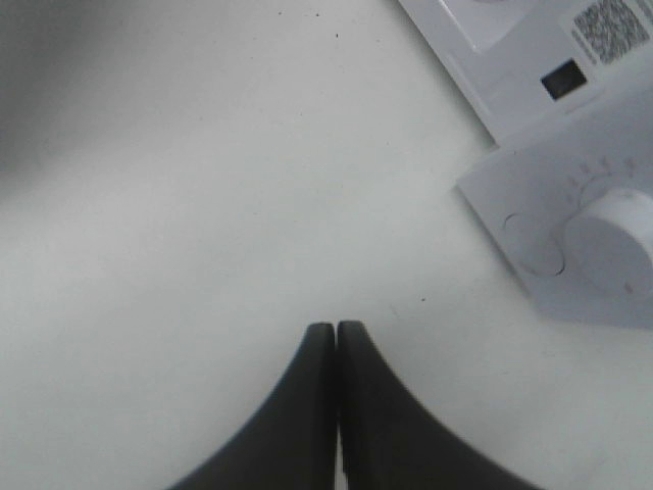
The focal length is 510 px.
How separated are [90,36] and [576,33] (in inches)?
8.79

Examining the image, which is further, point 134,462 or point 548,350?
point 548,350

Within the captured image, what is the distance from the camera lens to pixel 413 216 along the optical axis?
286 mm

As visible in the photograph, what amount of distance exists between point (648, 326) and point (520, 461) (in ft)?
0.437

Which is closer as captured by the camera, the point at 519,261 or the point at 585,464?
the point at 519,261

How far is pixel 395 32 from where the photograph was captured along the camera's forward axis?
0.294 meters

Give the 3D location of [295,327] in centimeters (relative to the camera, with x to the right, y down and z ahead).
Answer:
(-1.6, 5.2, 26.4)

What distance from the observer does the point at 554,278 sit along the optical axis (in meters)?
0.231

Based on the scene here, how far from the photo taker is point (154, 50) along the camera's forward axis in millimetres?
262

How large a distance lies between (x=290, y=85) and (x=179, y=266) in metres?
0.113

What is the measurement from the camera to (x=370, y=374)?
9.3cm

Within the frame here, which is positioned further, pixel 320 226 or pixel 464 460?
pixel 320 226

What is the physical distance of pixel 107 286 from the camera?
244mm

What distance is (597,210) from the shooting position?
185 mm

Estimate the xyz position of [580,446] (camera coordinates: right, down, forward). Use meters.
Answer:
(0.148, 0.129, 0.301)

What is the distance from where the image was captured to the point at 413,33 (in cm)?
29.7

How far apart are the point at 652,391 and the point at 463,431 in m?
0.130

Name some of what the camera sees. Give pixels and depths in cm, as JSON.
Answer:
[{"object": "white knob", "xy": [617, 230], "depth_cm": 17.8}, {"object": "QR sticker", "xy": [604, 22], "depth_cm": 19.3}]
